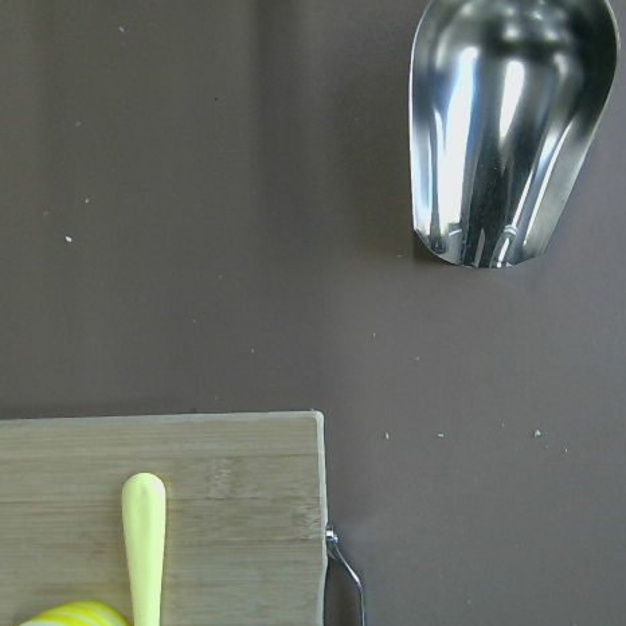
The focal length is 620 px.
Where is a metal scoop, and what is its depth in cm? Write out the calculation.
Pixel: (511, 117)
Endpoints: (409, 128), (595, 128)
Size in pixels = 595 − 409 = 186 px
Physical size ≈ 9.1 cm
Distance from the camera = focal length × physical size / size in pixels = 620 × 9.1 / 186 = 30.3 cm
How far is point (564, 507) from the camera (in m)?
0.335
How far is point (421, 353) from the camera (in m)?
0.338
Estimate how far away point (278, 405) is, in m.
0.341
